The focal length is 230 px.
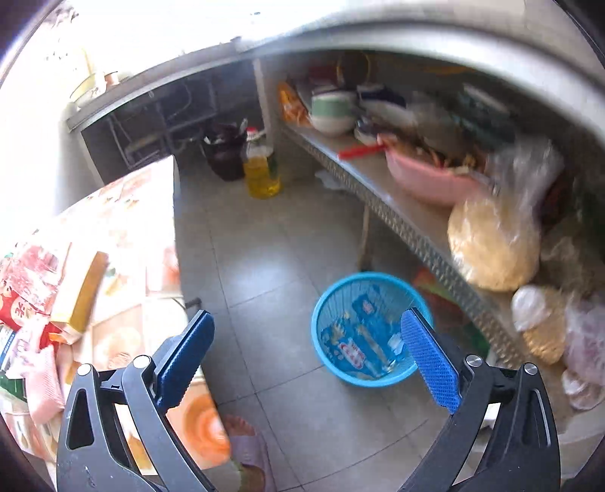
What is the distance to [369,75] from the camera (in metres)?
0.836

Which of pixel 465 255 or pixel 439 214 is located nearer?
pixel 465 255

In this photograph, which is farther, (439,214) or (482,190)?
(439,214)

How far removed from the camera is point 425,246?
37.7 cm

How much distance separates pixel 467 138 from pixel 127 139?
5.932ft

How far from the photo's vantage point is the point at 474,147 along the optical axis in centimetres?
37.8

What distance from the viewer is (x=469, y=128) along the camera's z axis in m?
0.424

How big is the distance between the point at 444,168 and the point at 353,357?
0.436 meters

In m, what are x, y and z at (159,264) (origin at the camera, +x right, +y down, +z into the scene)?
(-0.185, 0.018, 0.244)

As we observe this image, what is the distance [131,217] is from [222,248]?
0.585 metres

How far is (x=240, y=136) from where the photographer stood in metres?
1.074

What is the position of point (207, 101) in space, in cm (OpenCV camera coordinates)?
(-60.3, -87.7, 108.3)

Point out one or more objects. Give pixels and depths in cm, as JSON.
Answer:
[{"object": "oil bottle", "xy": [261, 166], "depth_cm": 99.7}, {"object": "metal shelf", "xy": [397, 212], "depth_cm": 42.4}, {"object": "blue wrapper", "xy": [359, 341], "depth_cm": 50.7}, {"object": "pink basin", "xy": [430, 178], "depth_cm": 36.3}]

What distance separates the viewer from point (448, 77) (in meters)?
0.437

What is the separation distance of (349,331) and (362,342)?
0.042m

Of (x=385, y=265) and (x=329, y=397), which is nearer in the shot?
(x=329, y=397)

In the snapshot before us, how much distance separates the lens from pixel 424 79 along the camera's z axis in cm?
55.8

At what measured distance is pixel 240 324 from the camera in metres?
0.675
